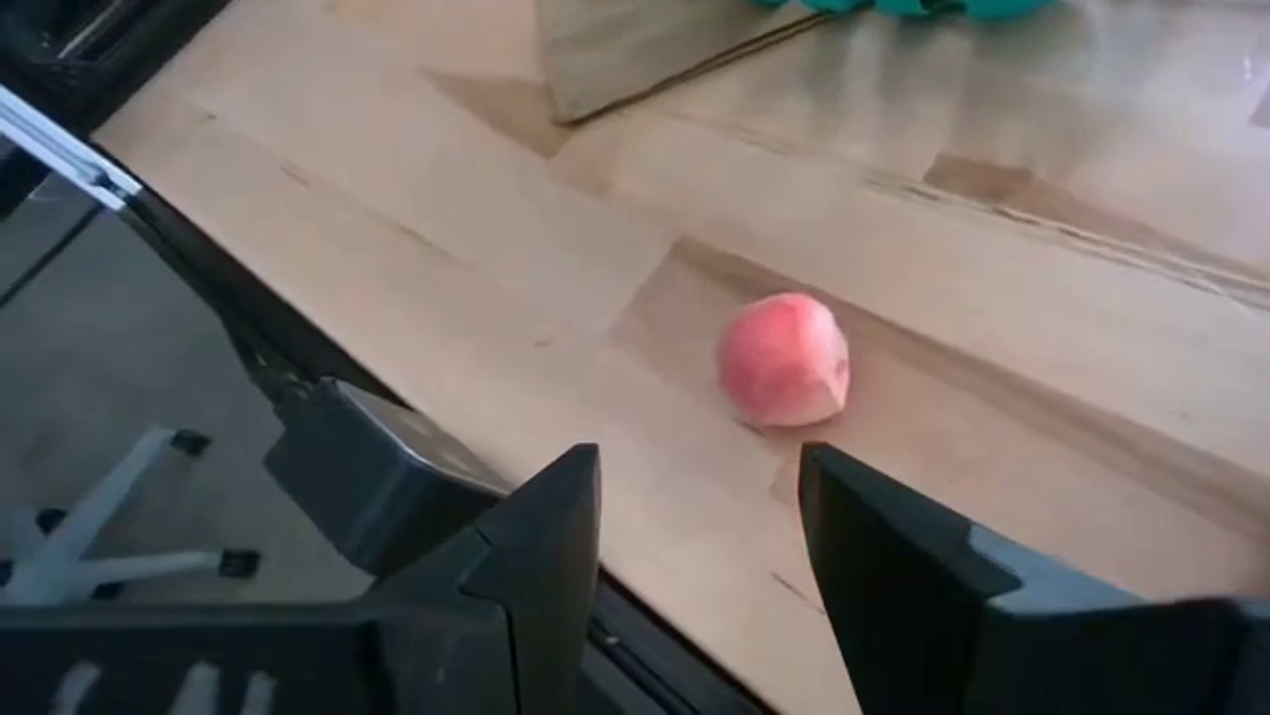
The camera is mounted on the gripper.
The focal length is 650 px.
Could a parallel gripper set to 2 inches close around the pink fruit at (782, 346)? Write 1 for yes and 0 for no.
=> 1
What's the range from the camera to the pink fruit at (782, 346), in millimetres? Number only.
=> 147
